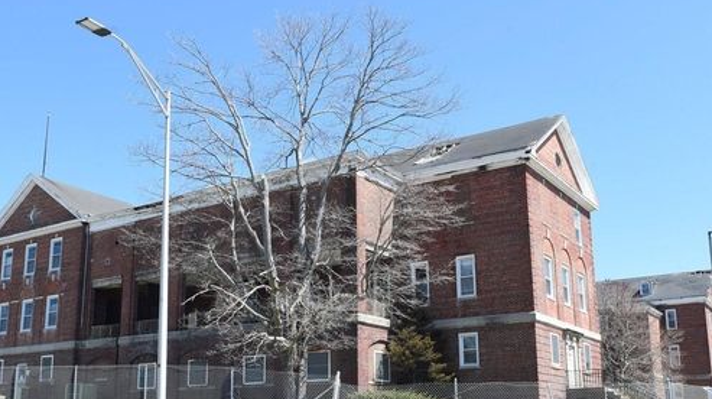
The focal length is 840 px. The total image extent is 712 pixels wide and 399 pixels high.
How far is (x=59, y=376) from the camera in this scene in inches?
1725

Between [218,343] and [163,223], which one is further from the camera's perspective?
[218,343]

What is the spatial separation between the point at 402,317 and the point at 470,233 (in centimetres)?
488

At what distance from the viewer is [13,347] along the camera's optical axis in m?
48.1

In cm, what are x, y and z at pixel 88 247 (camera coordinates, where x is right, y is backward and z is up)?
(-1488, -4603, -269)

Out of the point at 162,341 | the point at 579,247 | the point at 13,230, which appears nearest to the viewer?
the point at 162,341

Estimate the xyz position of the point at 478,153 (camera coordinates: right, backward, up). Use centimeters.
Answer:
(569, -3925, 210)

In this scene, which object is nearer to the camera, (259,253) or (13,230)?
(259,253)

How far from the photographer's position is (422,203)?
115 feet

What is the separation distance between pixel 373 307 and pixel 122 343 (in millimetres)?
15111

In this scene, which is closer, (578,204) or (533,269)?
(533,269)

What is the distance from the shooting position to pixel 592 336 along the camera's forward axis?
42.1 metres

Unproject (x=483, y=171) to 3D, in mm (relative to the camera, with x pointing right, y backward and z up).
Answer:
(5728, -38131, 1262)

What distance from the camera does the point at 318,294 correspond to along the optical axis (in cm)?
3365

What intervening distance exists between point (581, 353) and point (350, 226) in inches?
543

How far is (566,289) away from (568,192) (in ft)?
16.5

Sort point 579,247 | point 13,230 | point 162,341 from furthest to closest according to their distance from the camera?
point 13,230 → point 579,247 → point 162,341

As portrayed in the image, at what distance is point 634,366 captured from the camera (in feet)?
169

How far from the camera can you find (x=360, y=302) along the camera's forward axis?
3427cm

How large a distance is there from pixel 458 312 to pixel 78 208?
76.9 feet

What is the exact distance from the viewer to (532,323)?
34846mm

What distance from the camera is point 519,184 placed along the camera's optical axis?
121ft

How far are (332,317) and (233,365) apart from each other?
10003mm
